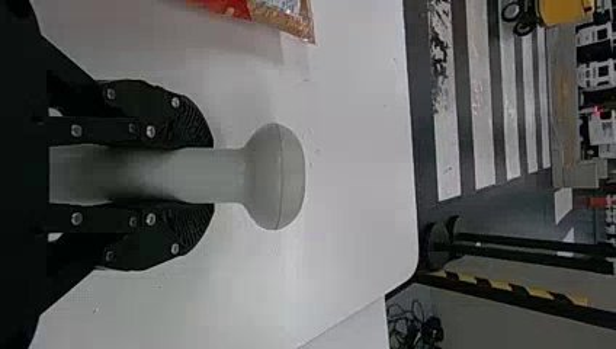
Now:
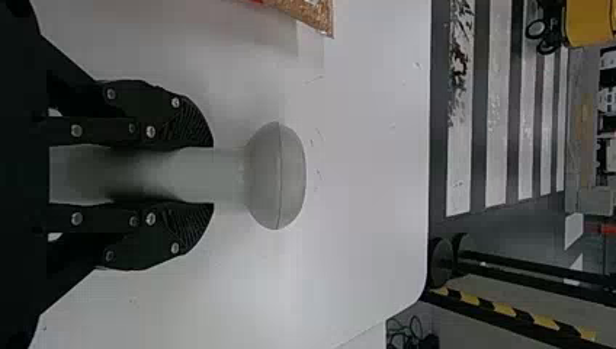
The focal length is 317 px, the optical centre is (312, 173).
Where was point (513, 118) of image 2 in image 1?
[496, 100]
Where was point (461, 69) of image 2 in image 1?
[441, 56]
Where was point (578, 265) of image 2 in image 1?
[570, 237]
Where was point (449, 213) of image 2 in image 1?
[441, 197]
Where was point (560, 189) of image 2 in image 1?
[547, 166]
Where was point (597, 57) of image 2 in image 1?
[573, 34]
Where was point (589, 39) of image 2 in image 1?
[563, 18]
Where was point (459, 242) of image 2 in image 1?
[453, 225]
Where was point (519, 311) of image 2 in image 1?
[515, 286]
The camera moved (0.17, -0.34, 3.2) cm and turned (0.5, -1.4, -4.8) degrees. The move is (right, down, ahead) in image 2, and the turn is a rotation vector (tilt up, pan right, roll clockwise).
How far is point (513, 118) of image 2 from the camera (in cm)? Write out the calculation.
Match in image 1: (496, 100)
Lens distortion: small
With the camera's turn undone = (496, 100) rotated by (-0.5, 1.4, 4.8) degrees = (512, 118)
Disparity in x = 512 − 513 = -1 px, too small to triangulate
Depth ≈ 312.3 cm
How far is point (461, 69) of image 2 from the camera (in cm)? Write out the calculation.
Match in image 1: (441, 56)
Lens distortion: small
With the camera's turn undone = (441, 56) rotated by (-0.5, 1.4, 4.8) degrees = (459, 69)
Disparity in x = 459 − 461 = -2 px, too small to triangulate
Depth ≈ 226.2 cm
